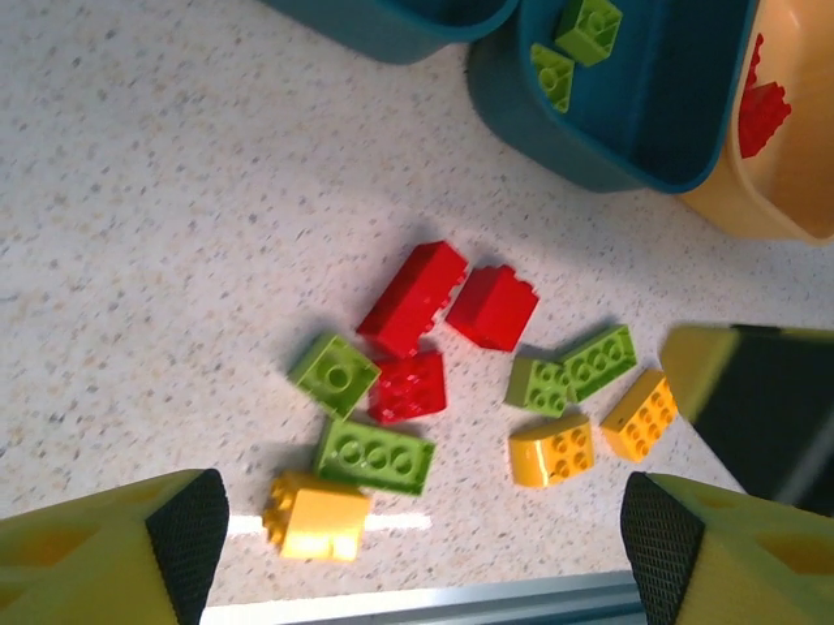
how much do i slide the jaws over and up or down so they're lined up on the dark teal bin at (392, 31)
16 millimeters left / 82 millimeters up

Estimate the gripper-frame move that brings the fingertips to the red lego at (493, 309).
37 millimeters right / 53 millimeters down / 182 millimeters forward

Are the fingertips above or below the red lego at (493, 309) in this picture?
below

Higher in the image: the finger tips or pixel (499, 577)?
the finger tips

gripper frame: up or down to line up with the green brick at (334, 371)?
down

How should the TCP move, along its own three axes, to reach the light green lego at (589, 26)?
101 millimeters right / 89 millimeters up / 294 millimeters forward

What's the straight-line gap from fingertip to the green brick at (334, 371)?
~164 millimeters

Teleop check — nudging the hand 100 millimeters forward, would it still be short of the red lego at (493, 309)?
yes

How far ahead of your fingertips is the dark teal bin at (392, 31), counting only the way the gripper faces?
~193 millimeters

